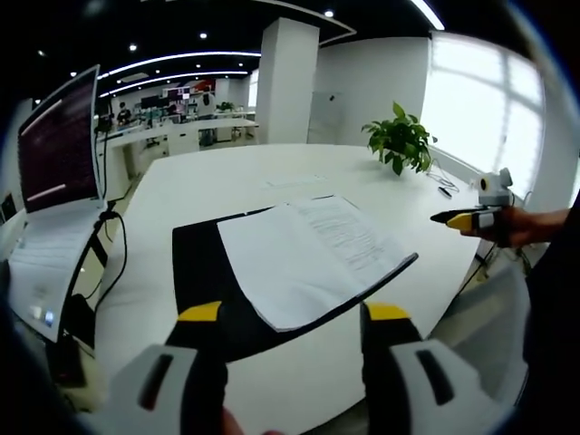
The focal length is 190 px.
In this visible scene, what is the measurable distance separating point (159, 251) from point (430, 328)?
1.755 feet

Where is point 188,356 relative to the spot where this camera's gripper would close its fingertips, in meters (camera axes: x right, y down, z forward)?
(-0.043, -0.006, -0.066)

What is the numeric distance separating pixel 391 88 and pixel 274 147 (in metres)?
2.297

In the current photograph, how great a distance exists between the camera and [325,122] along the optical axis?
3.235 metres

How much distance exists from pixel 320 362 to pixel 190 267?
26.4cm

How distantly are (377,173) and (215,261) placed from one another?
850 mm

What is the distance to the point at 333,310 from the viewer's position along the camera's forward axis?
0.261 m

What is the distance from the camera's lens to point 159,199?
1.591 feet

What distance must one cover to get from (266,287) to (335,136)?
344.1cm

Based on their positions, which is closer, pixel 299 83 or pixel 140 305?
pixel 140 305

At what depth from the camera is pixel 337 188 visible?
647 millimetres

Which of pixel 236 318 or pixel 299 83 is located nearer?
pixel 236 318

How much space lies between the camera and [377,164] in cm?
104.3

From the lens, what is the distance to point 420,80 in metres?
1.590

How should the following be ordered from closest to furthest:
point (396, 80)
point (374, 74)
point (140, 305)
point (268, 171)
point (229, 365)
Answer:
1. point (229, 365)
2. point (140, 305)
3. point (268, 171)
4. point (396, 80)
5. point (374, 74)

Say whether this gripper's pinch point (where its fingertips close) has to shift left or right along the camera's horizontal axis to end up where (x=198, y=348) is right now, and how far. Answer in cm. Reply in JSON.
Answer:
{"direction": "left", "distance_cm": 4.3}

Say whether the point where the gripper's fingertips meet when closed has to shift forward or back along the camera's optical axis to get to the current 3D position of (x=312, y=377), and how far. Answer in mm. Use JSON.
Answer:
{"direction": "forward", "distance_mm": 59}

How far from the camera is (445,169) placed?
175.9 cm

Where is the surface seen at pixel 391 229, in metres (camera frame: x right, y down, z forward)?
(0.268, 0.034, 0.464)

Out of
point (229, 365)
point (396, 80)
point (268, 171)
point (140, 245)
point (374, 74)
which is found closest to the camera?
point (229, 365)

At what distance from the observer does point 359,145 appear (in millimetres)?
2855

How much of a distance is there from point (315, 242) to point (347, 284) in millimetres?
116

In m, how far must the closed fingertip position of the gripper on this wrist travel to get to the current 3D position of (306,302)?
0.168

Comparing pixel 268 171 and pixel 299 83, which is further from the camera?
pixel 299 83

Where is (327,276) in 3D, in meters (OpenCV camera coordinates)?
(0.060, 0.102, 0.311)

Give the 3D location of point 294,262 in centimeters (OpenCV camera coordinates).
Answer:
(0.5, 8.2, 33.8)

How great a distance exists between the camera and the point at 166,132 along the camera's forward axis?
1770 mm
